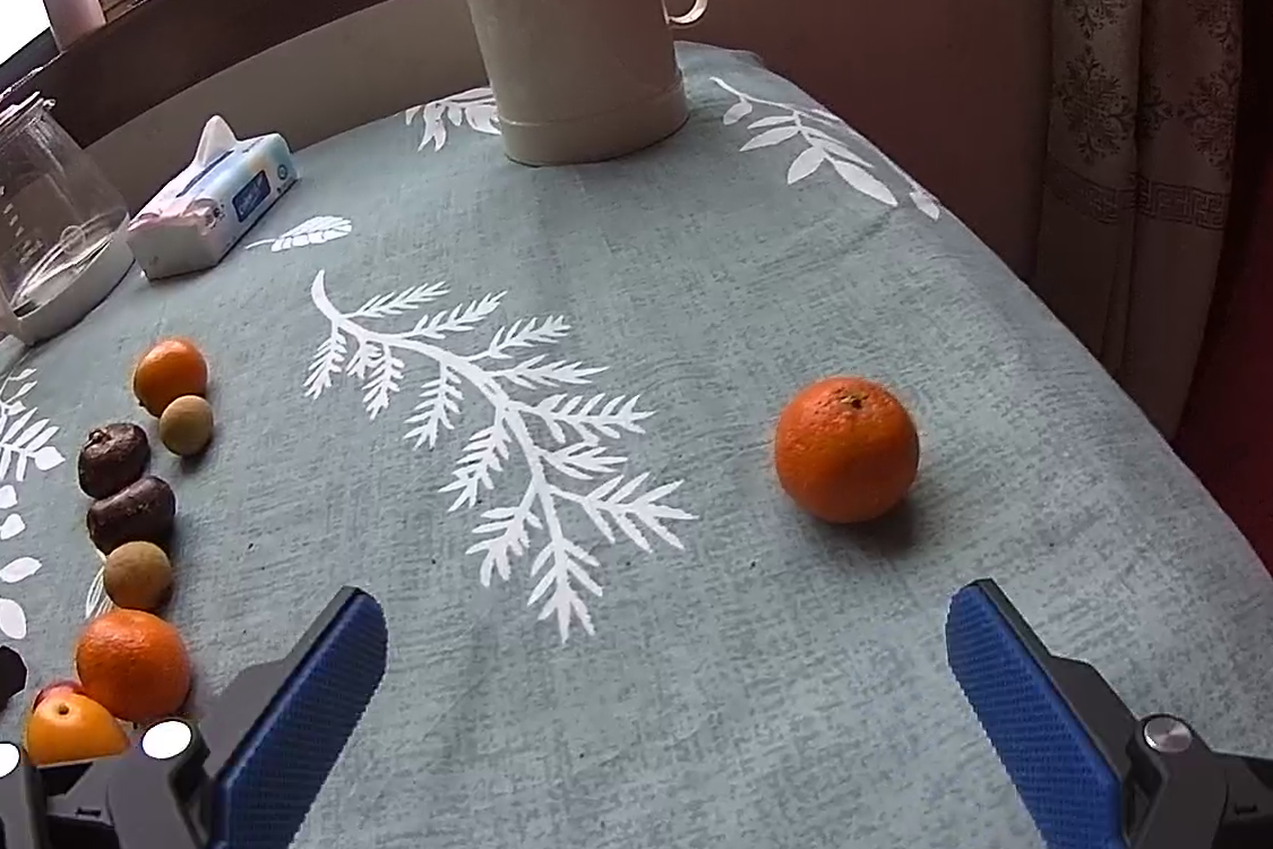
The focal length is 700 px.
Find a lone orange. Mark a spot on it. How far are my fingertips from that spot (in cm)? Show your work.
Where the fingertips would meet: at (671, 583), depth ~ 12.9 cm
Lone orange: at (845, 447), depth ~ 16.9 cm
Forward = object depth - fingertip depth = 16.9 - 12.9 = 4.0 cm
Right of the fingertips ~ 4.4 cm
Down from the fingertips ~ -2.3 cm
Straight-line distance = sqrt(forward**2 + right**2 + down**2) = sqrt(4.0**2 + 4.4**2 + (-2.3)**2) = 6.4 cm
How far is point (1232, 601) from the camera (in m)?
0.13
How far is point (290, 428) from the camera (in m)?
0.26
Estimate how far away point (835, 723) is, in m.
0.14
